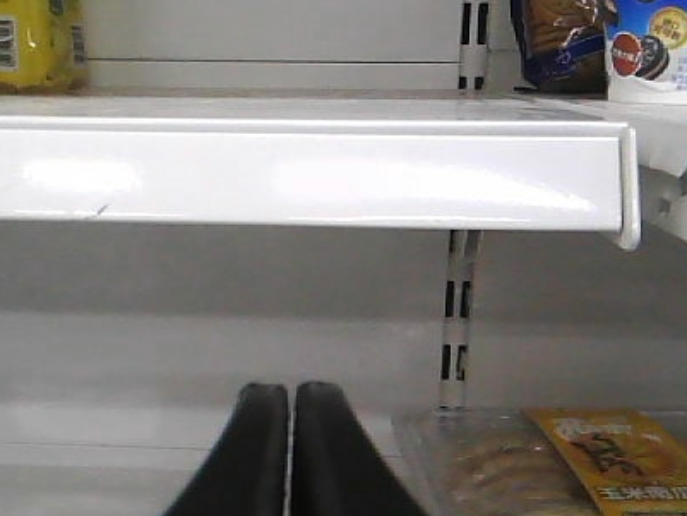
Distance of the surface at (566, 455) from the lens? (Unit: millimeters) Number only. 485
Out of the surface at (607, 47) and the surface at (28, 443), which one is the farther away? surface at (28, 443)
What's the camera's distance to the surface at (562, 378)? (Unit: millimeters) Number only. 624
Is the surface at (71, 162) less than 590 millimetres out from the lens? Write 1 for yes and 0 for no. 1
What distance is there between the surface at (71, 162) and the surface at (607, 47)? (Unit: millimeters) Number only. 245
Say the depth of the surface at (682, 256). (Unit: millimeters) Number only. 602
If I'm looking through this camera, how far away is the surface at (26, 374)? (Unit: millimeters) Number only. 634
